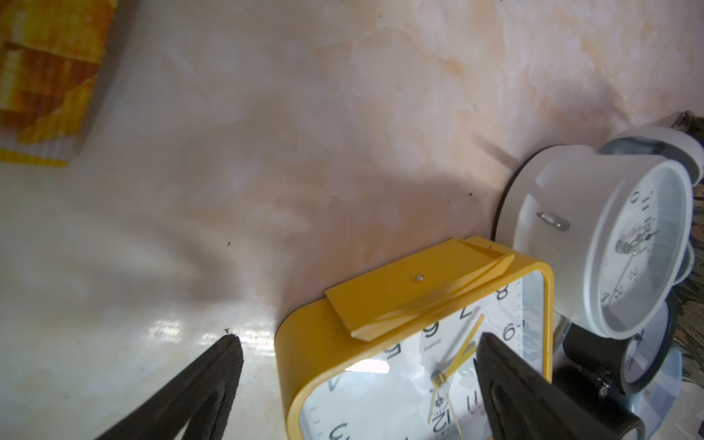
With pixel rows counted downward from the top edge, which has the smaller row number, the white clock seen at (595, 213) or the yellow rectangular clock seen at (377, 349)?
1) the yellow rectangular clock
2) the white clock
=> 2
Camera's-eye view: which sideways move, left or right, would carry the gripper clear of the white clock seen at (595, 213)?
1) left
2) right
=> 1
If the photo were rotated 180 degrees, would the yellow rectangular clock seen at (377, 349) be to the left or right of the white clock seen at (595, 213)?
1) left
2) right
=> 2
